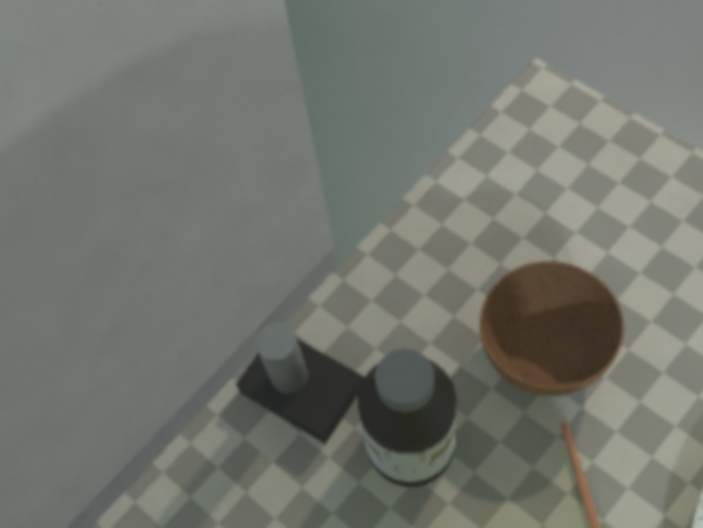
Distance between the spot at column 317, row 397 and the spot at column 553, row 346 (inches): 6
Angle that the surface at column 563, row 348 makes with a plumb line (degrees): 90
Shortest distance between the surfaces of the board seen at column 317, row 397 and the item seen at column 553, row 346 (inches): 3
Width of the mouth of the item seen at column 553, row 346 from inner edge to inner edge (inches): 3
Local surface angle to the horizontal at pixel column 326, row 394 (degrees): 0
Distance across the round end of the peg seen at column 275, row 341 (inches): 1
